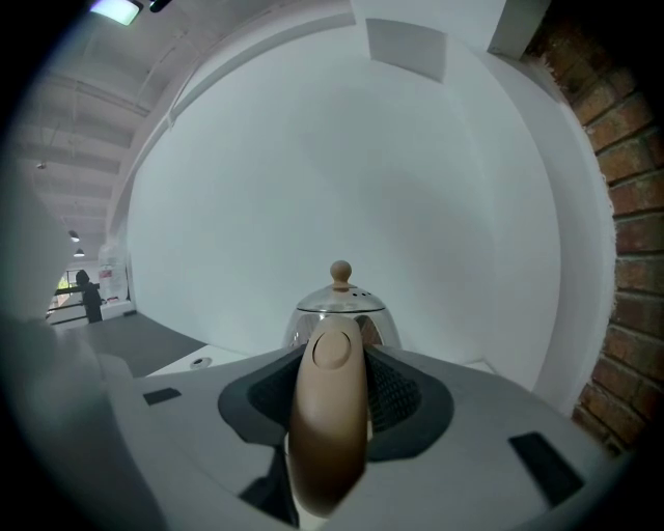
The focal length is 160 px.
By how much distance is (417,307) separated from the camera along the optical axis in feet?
0.863

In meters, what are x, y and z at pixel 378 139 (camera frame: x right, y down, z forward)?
(0.096, -0.268, 0.261)

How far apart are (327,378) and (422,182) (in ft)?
1.084

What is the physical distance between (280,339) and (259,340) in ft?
0.227

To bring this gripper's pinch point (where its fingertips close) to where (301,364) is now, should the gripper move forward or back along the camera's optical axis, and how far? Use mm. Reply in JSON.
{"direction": "back", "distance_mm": 21}

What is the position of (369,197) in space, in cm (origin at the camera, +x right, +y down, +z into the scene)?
(7.2, -13.5, 27.5)

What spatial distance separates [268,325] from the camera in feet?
1.148

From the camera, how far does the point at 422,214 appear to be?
251 mm

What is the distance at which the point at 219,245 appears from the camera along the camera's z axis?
1.263 ft

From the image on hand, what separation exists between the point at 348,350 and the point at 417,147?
14.45 inches

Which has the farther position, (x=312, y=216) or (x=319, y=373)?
(x=312, y=216)

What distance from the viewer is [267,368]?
68 millimetres

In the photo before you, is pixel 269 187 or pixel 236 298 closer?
pixel 269 187

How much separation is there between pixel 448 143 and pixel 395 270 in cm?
29.1

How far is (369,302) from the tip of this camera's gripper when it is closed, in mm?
182

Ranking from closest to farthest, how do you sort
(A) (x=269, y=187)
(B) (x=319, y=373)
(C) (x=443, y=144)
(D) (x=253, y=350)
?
(B) (x=319, y=373)
(C) (x=443, y=144)
(A) (x=269, y=187)
(D) (x=253, y=350)

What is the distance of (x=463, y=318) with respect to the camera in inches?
9.43

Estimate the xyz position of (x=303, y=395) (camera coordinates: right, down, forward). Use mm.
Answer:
(-15, 70, 71)

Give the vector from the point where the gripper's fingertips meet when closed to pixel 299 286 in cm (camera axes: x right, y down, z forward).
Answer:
(-6.1, -1.5, 21.5)

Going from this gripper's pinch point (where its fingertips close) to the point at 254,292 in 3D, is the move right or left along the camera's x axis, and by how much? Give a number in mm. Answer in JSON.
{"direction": "left", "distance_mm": 181}

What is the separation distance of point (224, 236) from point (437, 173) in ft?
1.726

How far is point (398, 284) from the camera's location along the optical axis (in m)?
0.270

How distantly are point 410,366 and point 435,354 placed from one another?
280 mm

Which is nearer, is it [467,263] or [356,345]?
[356,345]

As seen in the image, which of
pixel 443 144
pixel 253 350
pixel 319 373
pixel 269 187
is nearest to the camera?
pixel 319 373

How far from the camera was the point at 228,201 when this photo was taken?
0.370 meters

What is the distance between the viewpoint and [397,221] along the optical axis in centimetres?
26.4
